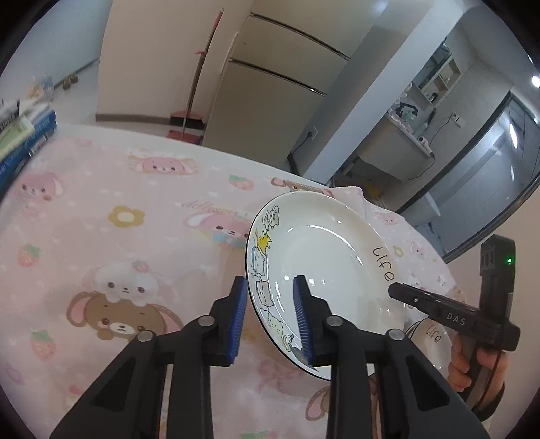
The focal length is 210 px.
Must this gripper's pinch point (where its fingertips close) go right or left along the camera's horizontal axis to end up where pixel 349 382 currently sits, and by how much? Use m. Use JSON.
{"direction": "right", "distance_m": 0.025}

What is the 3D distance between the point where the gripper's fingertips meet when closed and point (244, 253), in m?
0.06

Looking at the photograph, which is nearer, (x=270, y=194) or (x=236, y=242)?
(x=236, y=242)

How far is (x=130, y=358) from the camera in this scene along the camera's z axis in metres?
0.05

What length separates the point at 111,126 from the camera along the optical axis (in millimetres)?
1067

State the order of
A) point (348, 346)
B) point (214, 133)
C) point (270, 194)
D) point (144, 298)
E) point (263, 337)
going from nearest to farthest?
point (348, 346) < point (144, 298) < point (263, 337) < point (270, 194) < point (214, 133)

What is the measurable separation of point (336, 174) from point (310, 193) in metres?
1.90

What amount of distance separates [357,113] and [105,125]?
1791mm

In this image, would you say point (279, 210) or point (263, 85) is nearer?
point (279, 210)

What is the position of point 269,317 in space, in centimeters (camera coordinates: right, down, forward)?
(0.0, 6.5, 14.1)

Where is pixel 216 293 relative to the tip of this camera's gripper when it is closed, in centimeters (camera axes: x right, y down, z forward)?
(-4.3, 1.7, 2.6)

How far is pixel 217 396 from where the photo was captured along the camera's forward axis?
10.8 centimetres

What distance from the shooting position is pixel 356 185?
204.0 cm

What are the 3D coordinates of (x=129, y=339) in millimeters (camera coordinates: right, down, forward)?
(-98, 78, 105)

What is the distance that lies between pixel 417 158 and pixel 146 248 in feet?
6.58

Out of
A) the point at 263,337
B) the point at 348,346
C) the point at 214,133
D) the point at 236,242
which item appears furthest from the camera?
the point at 214,133

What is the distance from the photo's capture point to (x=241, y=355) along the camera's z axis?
5.30 inches

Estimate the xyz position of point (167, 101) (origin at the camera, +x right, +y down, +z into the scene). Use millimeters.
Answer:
(-688, -849, 1080)

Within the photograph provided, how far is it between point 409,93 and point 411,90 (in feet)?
0.14

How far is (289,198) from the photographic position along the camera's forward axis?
215 mm

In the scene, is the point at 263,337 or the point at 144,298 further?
the point at 263,337

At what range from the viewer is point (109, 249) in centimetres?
13.2

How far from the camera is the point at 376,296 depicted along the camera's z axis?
21.8cm

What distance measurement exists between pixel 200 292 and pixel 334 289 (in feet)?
0.45

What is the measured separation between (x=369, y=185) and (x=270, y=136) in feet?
5.37

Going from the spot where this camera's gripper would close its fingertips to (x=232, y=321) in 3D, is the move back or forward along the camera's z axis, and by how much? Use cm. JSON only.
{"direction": "back", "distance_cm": 5.1}

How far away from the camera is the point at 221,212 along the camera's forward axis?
0.20 m
